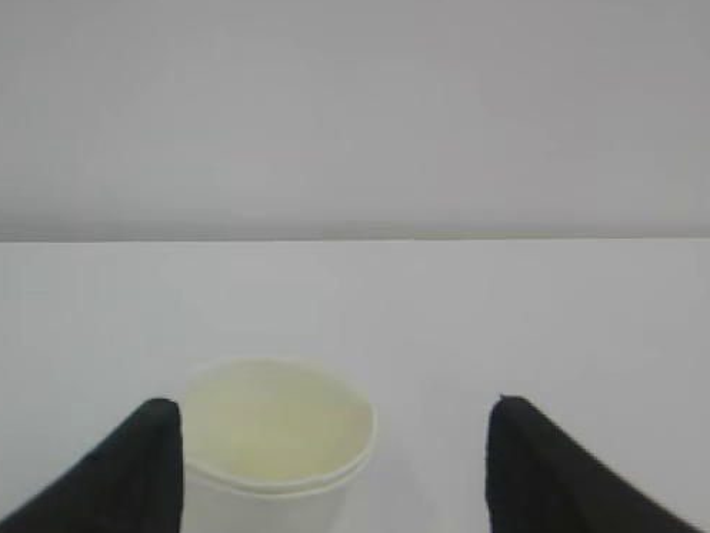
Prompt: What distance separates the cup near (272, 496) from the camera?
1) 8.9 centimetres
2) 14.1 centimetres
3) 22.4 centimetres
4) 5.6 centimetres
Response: 3

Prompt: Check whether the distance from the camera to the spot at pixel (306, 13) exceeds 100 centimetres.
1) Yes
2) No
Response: 2

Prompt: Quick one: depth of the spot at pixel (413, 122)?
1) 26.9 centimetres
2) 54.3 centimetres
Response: 2

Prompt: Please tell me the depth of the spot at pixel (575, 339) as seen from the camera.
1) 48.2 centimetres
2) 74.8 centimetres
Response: 1

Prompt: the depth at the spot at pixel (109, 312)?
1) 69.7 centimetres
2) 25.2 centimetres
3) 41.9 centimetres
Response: 3

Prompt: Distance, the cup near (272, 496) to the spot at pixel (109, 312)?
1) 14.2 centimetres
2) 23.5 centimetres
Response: 2

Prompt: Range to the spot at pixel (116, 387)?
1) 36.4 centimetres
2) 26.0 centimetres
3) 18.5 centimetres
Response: 1

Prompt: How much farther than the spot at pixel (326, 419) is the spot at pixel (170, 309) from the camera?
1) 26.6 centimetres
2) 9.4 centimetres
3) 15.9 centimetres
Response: 3

